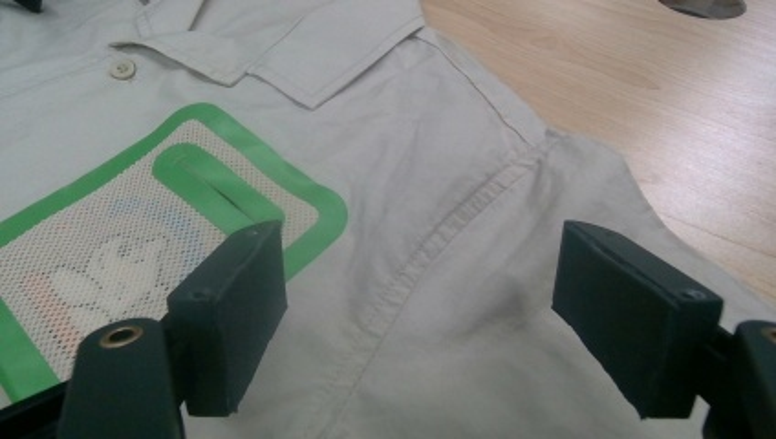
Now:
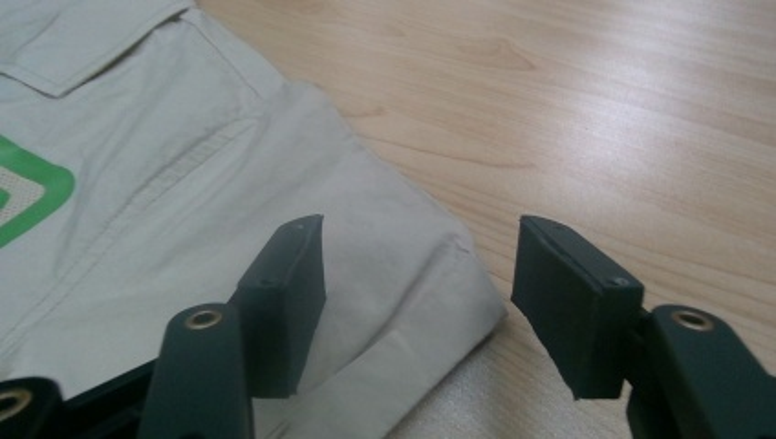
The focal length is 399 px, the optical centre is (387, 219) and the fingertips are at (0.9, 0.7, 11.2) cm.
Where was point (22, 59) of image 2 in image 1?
[273, 63]
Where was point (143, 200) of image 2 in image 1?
[433, 247]
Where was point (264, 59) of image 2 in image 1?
[518, 97]
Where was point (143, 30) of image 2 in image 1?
[386, 46]
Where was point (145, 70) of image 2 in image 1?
[398, 92]
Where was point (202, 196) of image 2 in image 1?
[489, 251]
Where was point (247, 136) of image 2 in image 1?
[522, 186]
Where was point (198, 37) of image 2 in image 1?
[447, 63]
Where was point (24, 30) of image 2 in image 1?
[267, 31]
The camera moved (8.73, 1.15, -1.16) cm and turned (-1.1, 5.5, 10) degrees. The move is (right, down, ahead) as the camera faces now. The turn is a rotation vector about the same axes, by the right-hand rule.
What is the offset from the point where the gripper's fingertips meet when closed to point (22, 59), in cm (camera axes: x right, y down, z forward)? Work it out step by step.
Match in image 1: (273, 63)
Lens distortion: small
With the camera's turn undone = (273, 63) rotated by (1.1, -5.5, -10) degrees = (202, 75)
Shift in x = 202 − 22 = 180 px
Pixels from centre = 202 − 387 = -185 px
Depth = (focal length × move right − pixels from centre × move ahead) ÷ shift = (399 × 8.73 − (-185) × (-1.16)) ÷ 180 = (3483.27 − 214.6) ÷ 180 = 3268.67 ÷ 180 = 18.2 cm
Right of the camera = (x − centre x) × depth ÷ focal length = (22 − 387) × 18.2 ÷ 399 = -16.6 cm
Down from the camera = (y − centre y) × depth ÷ focal length = (59 − 219) × 18.2 ÷ 399 = -7.3 cm
Offset = (right, down, depth) − fingertips = (-16.6, -7.3, 18.2) − (0.9, 0.7, 11.2) = (-17.5, -8.0, 7.0) cm
Between the fingers? no
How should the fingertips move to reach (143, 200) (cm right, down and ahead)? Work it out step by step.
Match in image 1: (433, 247)
Lens distortion: small
With the camera's turn undone = (433, 247) rotated by (1.1, -5.5, -10) degrees = (398, 234)
Shift in x = 398 − 143 = 255 px
Pixels from centre = 398 − 387 = 11 px
Depth = (focal length × move right − pixels from centre × move ahead) ÷ shift = (399 × 8.73 − 11 × (-1.16)) ÷ 255 = (3483.27 − (-12.76)) ÷ 255 = 3496.03 ÷ 255 = 13.7 cm
Right of the camera = (x − centre x) × depth ÷ focal length = (143 − 387) × 13.7 ÷ 399 = -8.4 cm
Down from the camera = (y − centre y) × depth ÷ focal length = (200 − 219) × 13.7 ÷ 399 = -0.7 cm
Offset = (right, down, depth) − fingertips = (-8.4, -0.7, 13.7) − (0.9, 0.7, 11.2) = (-9.3, -1.4, 2.5) cm
Between the fingers? no
